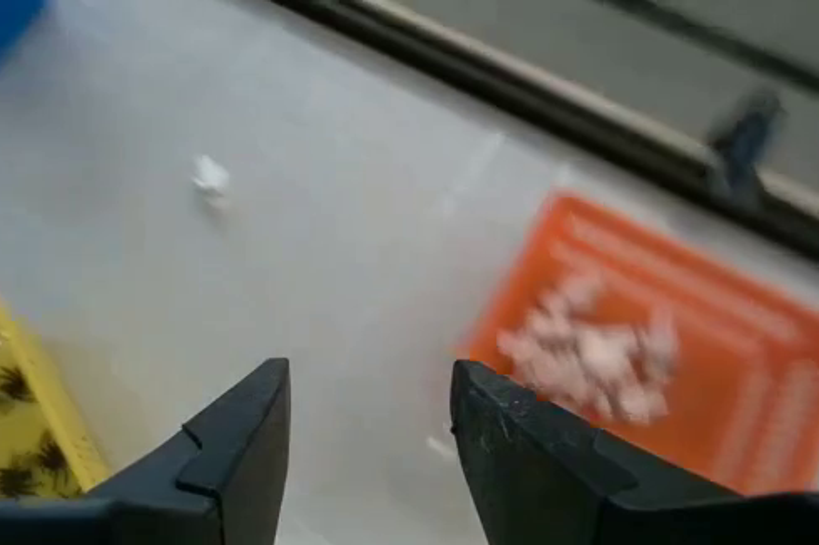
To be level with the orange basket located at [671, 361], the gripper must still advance 6.6 inches.
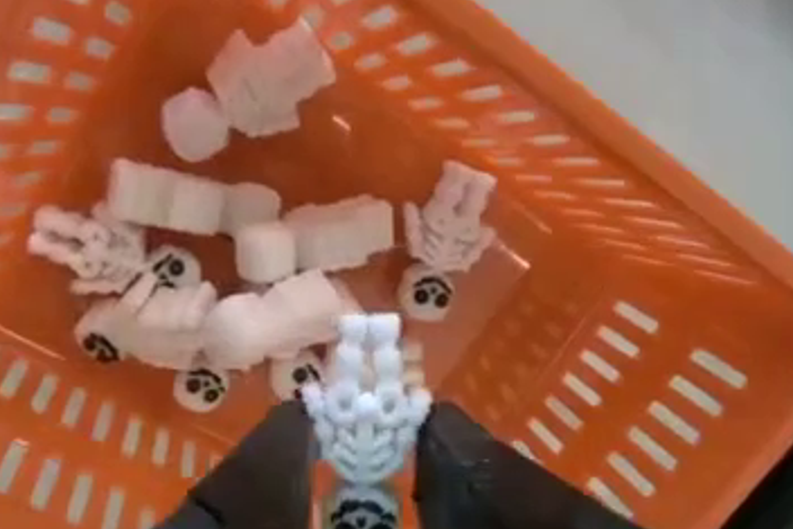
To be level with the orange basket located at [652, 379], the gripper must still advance 2.0 inches.
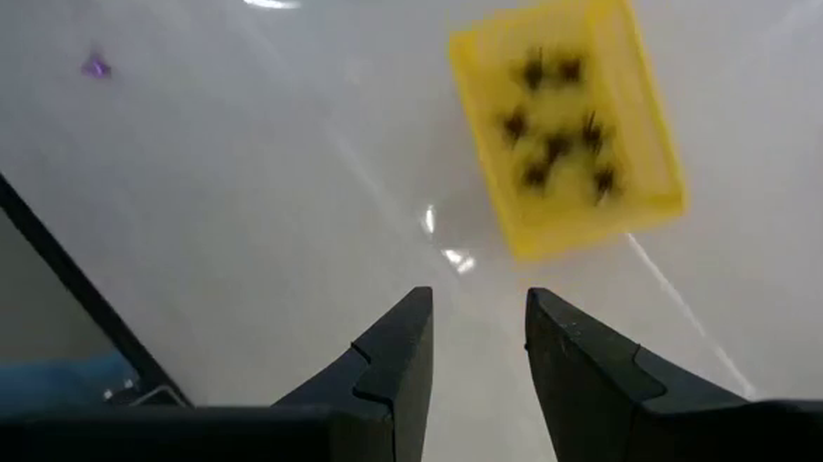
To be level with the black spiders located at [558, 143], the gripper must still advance 9.5 inches.
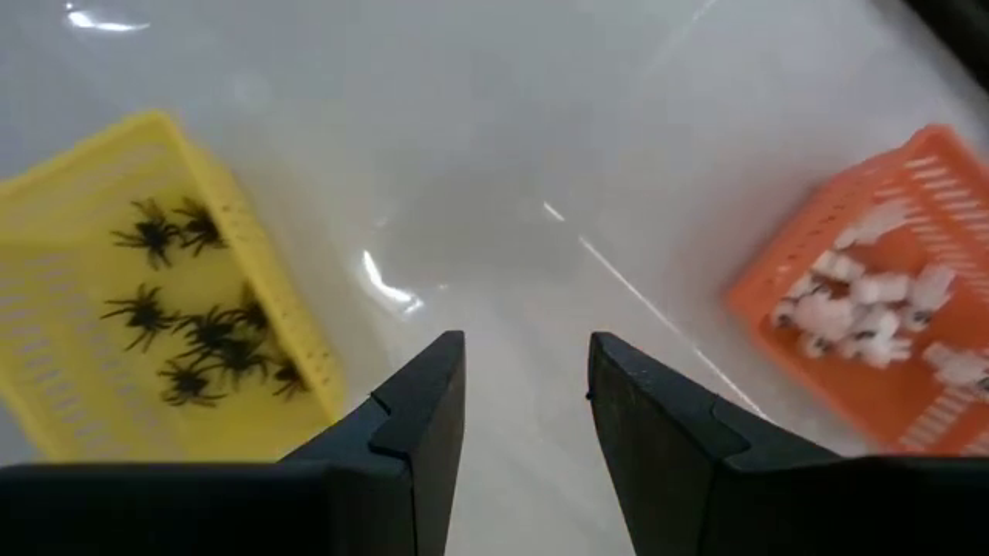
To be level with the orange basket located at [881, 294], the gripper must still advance 5.1 inches.
